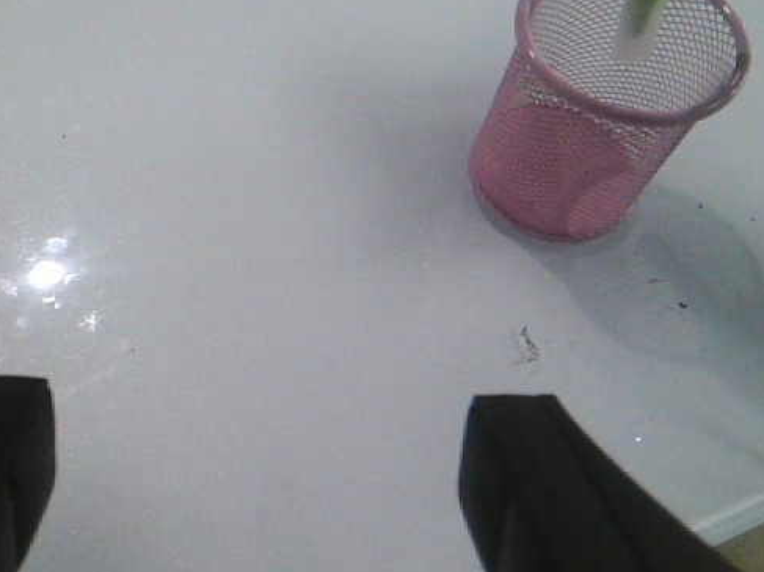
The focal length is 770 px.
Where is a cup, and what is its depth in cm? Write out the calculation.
Location: (584, 124)
Opposite edges: (505, 70), (689, 129)
Apparent span = √((689 - 505)² + (129 - 70)²) = 193 px
Actual span ≈ 7.4 cm
Depth = focal length × actual span / apparent span = 770 × 7.4 / 193 = 29.5 cm
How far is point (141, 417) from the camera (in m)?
0.330
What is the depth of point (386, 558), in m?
0.304
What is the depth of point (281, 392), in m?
0.336
